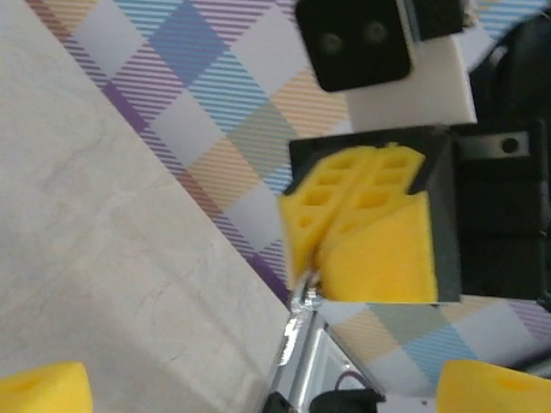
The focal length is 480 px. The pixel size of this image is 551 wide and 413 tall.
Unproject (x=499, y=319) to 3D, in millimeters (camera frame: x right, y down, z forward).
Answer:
(333, 169, 711)

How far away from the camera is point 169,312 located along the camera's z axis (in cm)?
52.0

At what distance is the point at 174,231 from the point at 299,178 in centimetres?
45.7

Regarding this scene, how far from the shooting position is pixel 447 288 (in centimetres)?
15.1

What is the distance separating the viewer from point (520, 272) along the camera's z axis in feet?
0.571

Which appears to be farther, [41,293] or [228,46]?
[228,46]

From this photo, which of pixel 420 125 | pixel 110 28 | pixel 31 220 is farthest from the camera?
pixel 110 28

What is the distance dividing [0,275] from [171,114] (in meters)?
0.385

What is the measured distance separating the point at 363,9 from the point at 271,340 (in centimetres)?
53.2

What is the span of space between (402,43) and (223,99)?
533 millimetres

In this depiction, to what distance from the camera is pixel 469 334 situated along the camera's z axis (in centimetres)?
73.3

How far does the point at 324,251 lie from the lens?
131 mm

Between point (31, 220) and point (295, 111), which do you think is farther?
point (295, 111)

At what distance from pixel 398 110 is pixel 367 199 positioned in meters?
0.065

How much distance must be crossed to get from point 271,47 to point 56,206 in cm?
35.1

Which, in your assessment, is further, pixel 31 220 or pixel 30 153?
pixel 30 153

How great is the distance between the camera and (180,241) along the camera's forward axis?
1.989ft

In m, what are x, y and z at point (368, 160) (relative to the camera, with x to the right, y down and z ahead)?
(0.033, -0.016, 0.168)

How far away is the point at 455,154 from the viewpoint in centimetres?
18.6

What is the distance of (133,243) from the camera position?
1.758 feet

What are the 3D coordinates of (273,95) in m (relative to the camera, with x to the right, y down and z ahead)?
(-0.004, -0.156, 0.669)

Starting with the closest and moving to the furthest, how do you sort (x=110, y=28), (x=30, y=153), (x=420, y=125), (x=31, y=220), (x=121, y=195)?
(x=420, y=125)
(x=31, y=220)
(x=30, y=153)
(x=121, y=195)
(x=110, y=28)

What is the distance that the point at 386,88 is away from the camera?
19.3 cm
